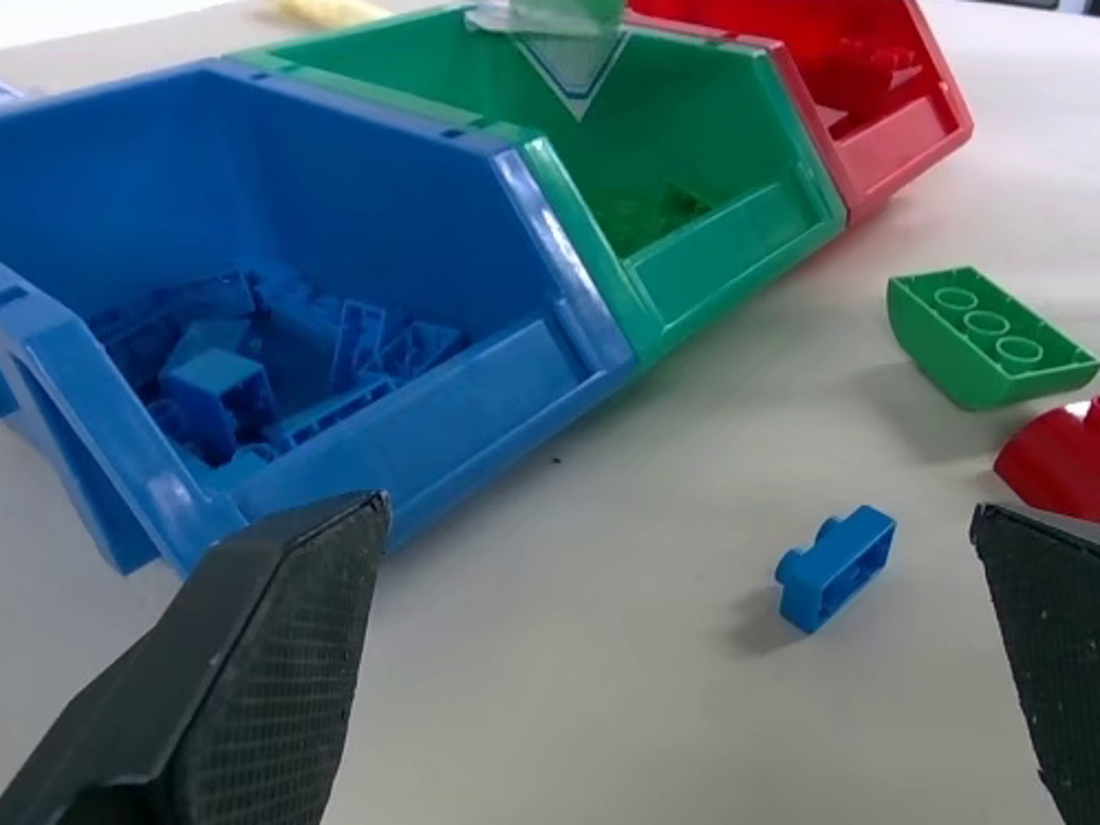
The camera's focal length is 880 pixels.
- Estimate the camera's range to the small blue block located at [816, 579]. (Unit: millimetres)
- It's roughly 191 millimetres from the lens.
